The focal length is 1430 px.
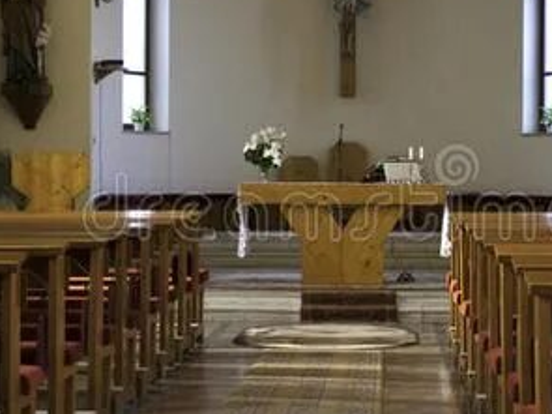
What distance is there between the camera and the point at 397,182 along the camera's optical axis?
33.1ft

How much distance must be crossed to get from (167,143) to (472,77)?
11.0ft

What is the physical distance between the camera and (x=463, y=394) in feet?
21.7

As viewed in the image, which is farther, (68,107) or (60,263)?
(68,107)

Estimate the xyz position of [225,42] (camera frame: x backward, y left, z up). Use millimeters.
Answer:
(-15514, 545, 1784)

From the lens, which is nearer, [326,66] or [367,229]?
[367,229]

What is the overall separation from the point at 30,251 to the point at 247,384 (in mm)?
2386

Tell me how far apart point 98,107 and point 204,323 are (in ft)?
18.4

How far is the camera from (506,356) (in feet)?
16.1

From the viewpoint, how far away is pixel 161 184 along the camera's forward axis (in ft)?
50.2

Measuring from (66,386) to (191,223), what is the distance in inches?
130

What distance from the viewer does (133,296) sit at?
7044 mm

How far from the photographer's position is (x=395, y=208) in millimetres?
9714

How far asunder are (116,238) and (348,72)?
30.9 ft

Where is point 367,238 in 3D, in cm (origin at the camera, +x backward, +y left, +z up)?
(-979, -63, -22)

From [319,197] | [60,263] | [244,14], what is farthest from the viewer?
[244,14]

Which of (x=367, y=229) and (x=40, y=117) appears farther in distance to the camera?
(x=40, y=117)

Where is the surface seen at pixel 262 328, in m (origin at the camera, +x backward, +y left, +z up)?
(-8.99, 0.08, -0.76)

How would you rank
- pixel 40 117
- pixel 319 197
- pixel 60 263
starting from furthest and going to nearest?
1. pixel 40 117
2. pixel 319 197
3. pixel 60 263

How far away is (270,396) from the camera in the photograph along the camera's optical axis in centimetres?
656

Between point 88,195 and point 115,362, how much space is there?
7.01m

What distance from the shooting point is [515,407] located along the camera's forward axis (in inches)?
172

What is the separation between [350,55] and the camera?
15300mm
